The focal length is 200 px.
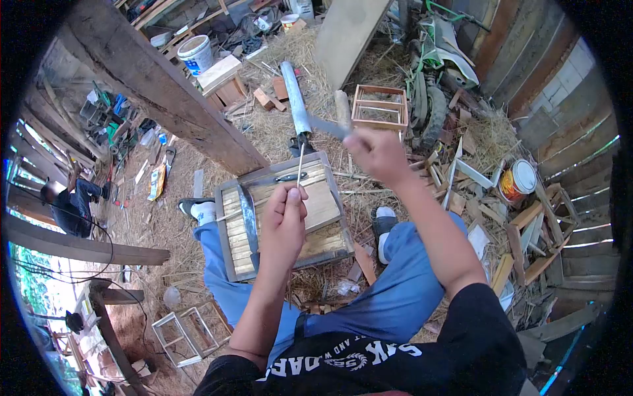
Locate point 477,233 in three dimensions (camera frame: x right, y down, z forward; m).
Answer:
(0.826, 0.169, 0.793)

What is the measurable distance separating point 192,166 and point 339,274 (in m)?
1.123

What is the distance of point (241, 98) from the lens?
3.890ft

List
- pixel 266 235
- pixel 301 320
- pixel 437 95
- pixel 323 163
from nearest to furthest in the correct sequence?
pixel 266 235 < pixel 301 320 < pixel 323 163 < pixel 437 95

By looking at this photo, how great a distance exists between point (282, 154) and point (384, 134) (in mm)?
832

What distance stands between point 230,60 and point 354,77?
82.3 centimetres

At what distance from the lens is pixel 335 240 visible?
57.3 cm

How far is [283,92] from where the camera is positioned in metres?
1.205

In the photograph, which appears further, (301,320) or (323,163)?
(323,163)

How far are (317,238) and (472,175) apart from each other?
881mm

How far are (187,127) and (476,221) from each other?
1.259 metres

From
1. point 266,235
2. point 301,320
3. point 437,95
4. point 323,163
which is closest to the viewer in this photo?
point 266,235

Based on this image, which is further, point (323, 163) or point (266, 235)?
point (323, 163)

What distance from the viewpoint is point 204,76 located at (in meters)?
0.994

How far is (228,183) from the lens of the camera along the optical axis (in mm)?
660

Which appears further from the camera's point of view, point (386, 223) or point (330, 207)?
point (386, 223)

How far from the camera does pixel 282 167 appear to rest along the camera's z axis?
65.0 cm

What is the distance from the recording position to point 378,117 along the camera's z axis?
1.071 metres

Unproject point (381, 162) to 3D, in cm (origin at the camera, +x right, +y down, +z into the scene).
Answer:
(10.1, -6.1, 30.9)

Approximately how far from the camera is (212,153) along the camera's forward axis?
492 millimetres

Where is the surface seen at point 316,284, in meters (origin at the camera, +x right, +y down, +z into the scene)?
(-0.005, 0.375, 0.857)

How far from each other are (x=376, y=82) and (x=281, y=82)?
648 mm

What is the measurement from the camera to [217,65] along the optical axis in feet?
3.336
